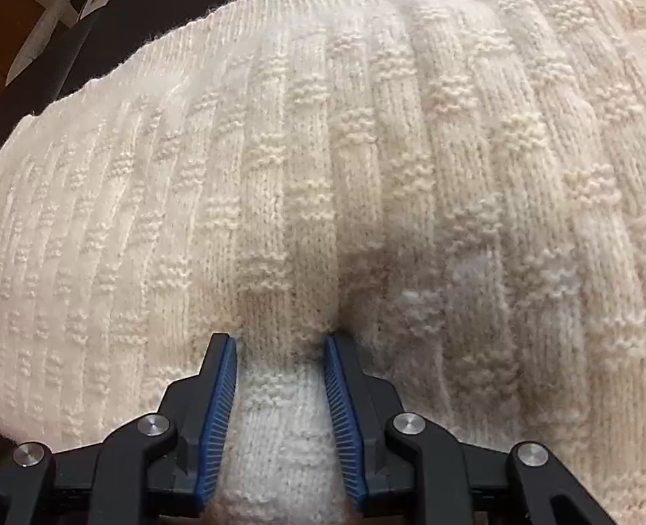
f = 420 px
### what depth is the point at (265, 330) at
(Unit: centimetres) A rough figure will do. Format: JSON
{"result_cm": 12}

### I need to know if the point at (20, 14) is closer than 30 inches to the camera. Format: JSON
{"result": false}

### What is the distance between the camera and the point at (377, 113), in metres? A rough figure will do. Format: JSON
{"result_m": 0.12}

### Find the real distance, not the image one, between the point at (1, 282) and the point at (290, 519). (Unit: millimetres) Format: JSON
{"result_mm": 208}

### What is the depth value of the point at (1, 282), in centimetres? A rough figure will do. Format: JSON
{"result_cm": 19}

